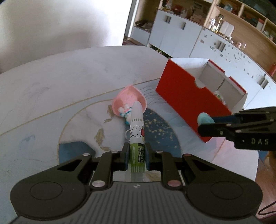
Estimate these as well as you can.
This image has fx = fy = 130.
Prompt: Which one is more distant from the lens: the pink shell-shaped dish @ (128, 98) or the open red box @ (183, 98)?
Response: the open red box

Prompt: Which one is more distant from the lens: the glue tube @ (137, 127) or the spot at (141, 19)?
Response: the spot at (141, 19)

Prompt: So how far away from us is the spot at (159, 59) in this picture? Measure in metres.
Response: 0.535 m

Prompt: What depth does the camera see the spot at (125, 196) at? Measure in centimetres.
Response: 5.2 cm

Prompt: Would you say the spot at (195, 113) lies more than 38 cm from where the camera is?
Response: no

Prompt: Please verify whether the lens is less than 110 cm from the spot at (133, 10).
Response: no

